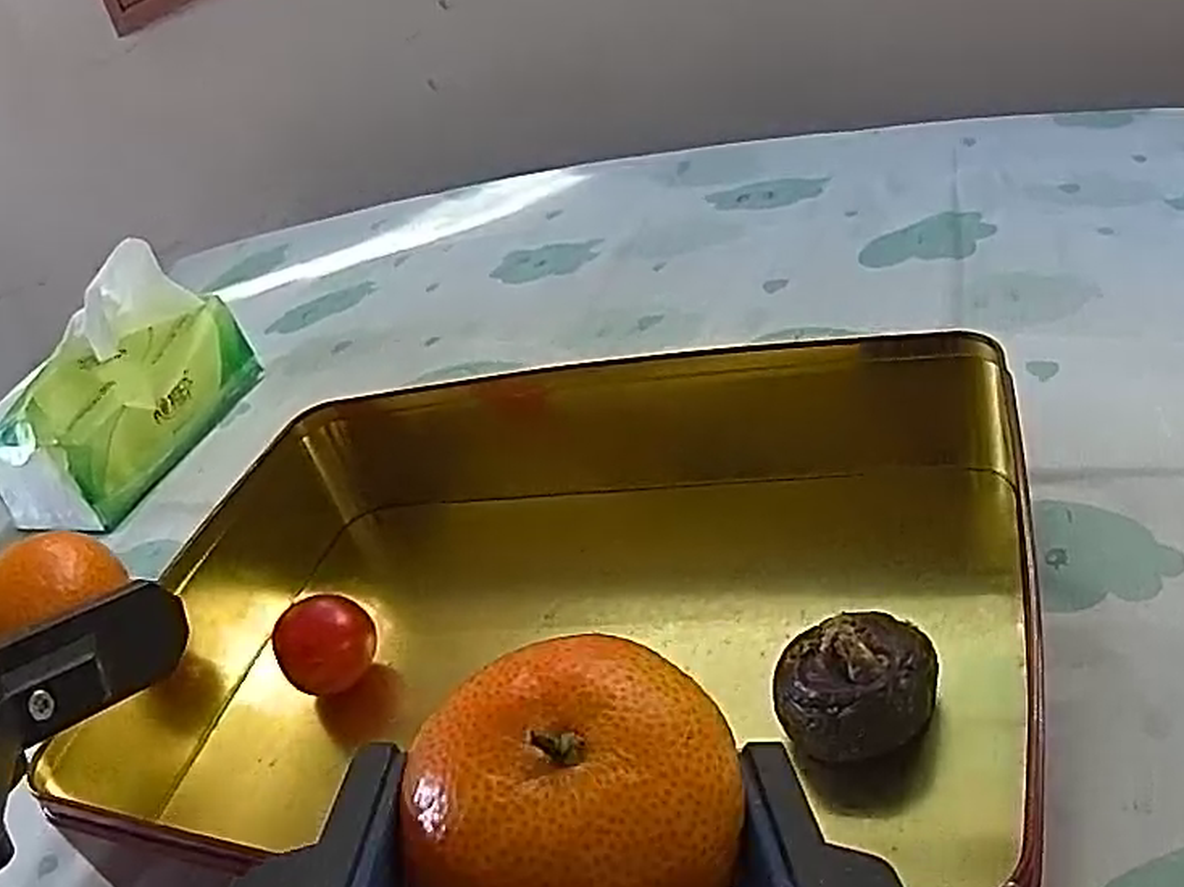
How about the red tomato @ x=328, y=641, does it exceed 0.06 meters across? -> nope
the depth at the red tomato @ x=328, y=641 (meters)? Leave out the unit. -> 0.280
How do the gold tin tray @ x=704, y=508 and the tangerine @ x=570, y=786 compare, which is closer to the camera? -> tangerine
